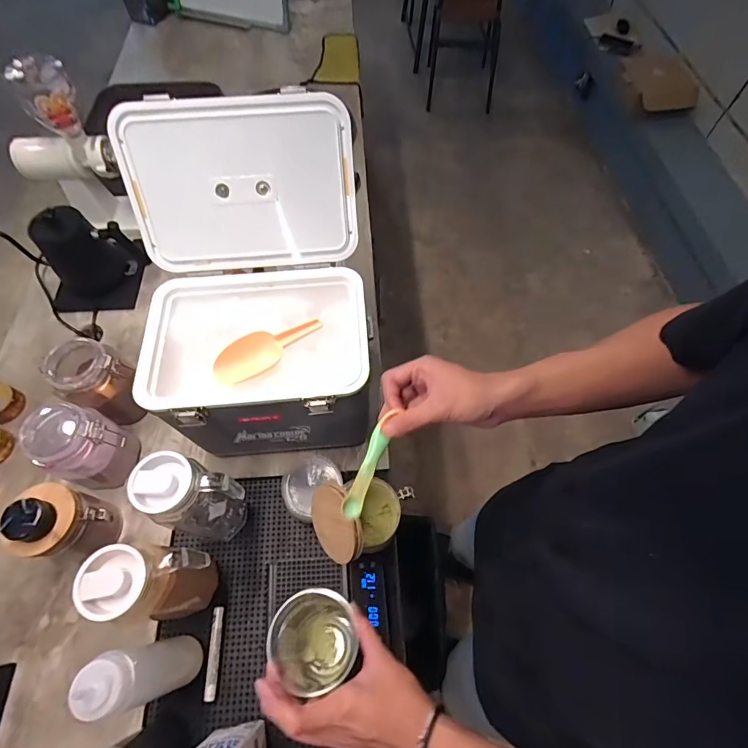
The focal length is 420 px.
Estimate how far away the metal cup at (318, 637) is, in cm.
46.3
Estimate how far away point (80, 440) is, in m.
0.652
